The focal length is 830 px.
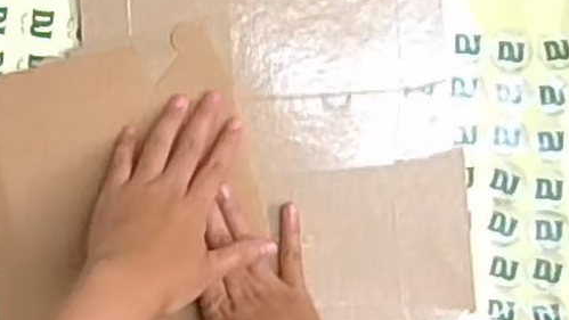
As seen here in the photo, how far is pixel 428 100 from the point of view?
577mm

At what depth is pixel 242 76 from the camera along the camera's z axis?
56.1 cm

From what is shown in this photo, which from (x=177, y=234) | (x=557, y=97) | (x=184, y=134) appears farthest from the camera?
(x=557, y=97)

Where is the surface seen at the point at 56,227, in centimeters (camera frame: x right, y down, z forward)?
(-15.0, 4.4, 54.3)

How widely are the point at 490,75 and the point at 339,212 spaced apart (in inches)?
5.61

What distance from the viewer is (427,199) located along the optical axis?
1.871ft

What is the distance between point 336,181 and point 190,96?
113mm

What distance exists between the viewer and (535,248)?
0.577m

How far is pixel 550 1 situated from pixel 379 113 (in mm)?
147

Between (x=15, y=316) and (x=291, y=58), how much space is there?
0.818ft

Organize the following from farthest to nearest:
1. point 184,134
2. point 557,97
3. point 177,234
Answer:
point 557,97, point 184,134, point 177,234

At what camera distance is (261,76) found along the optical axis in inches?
22.15

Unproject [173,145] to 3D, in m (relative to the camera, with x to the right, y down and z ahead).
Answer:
(-0.071, -0.009, 0.528)

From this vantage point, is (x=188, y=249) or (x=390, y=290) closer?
(x=188, y=249)

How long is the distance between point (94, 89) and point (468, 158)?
257mm

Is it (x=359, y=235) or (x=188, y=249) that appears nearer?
(x=188, y=249)

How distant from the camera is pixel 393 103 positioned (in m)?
0.573

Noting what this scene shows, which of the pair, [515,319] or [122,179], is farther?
[515,319]

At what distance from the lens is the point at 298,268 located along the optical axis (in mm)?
544

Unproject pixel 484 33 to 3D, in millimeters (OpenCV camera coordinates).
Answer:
(138, -88, 585)

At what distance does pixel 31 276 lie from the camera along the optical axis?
0.539m

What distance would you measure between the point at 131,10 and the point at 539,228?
314 mm

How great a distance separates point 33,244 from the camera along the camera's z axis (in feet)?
1.770
